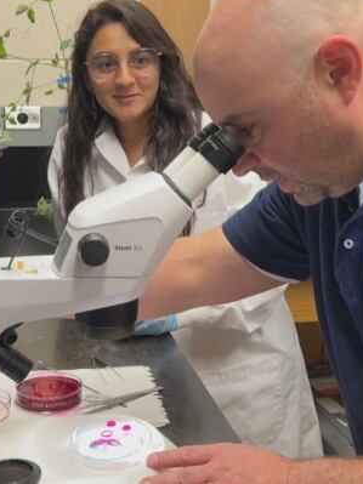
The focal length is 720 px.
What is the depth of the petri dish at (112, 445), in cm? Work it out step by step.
Endpoints: (69, 442), (166, 440)
Real size ≈ 13.4 cm
Size in pixels = √((166 - 69)² + (442 - 440)²) = 97 px
Depth = focal length × real size / size in pixels = 720 × 13.4 / 97 = 99.5 cm
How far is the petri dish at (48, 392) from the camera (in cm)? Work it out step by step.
Endpoints: (15, 391), (82, 391)
Real size ≈ 11.0 cm
Size in pixels = 82 - 15 = 67 px
Depth = focal length × real size / size in pixels = 720 × 11.0 / 67 = 118.2 cm
